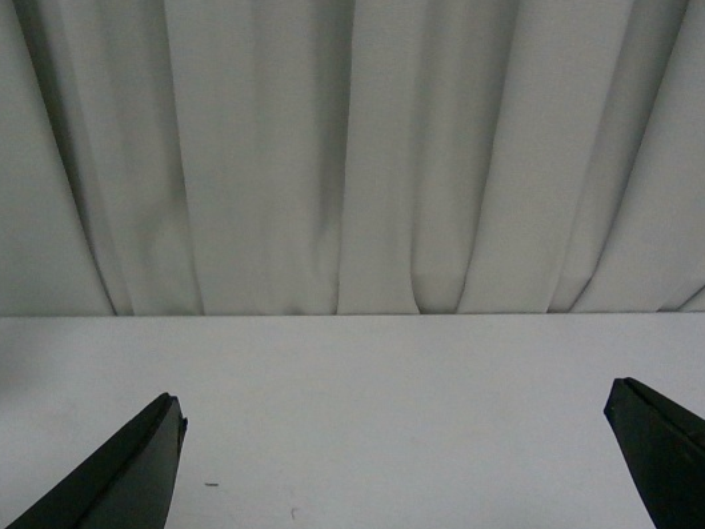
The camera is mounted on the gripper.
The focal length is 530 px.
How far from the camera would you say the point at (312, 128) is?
Roughly 44.1cm.
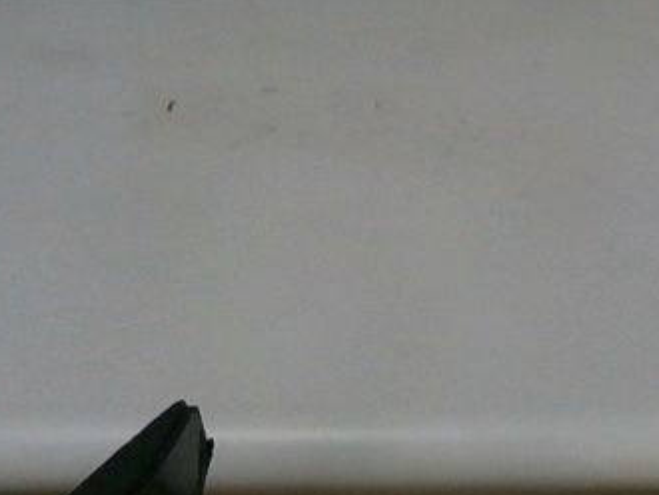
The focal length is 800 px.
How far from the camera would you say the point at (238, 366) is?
Roughly 32.7cm.
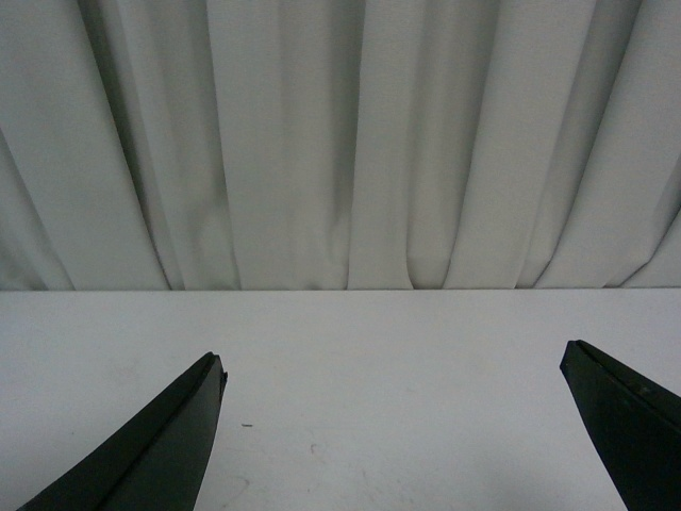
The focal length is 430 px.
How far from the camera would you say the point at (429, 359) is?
Roughly 46.4cm.
